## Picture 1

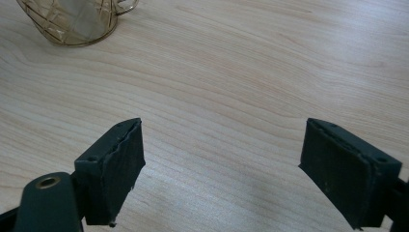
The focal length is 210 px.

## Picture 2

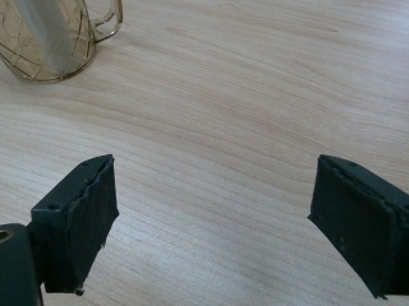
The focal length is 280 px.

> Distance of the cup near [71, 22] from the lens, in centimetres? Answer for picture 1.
~17.3cm
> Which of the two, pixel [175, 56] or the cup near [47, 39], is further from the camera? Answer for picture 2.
pixel [175, 56]
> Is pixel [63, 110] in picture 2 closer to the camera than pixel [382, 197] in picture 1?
no
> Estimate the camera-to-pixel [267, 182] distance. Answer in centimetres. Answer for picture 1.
~12.8cm
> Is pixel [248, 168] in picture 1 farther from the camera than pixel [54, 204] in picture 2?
yes
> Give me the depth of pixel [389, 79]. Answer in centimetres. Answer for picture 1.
~17.9cm
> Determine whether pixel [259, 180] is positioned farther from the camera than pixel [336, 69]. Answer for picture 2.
no
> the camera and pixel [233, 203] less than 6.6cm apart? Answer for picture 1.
no
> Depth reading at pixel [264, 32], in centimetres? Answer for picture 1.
~20.9cm
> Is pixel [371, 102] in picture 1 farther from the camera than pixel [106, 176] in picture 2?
yes
